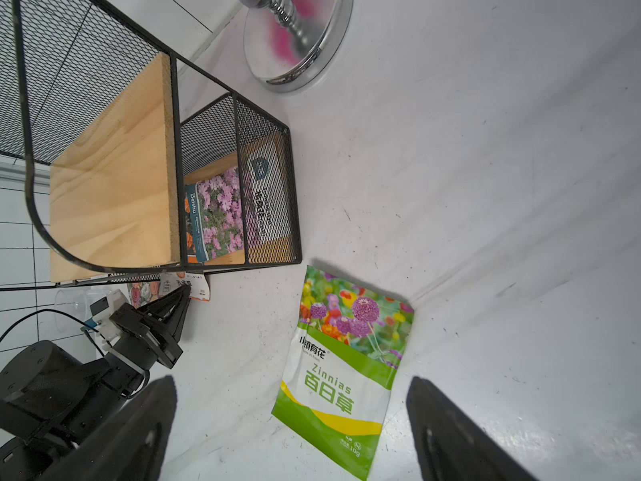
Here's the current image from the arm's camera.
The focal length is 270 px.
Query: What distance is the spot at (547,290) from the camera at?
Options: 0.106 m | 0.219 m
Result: 0.219 m
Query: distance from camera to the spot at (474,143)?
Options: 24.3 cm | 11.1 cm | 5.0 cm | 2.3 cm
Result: 24.3 cm
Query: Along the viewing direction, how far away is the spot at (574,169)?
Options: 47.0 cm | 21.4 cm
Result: 21.4 cm
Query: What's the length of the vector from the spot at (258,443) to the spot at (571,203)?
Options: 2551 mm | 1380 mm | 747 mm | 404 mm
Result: 404 mm
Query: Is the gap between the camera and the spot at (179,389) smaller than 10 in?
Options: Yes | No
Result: No
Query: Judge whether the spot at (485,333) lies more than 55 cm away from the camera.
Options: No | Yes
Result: No
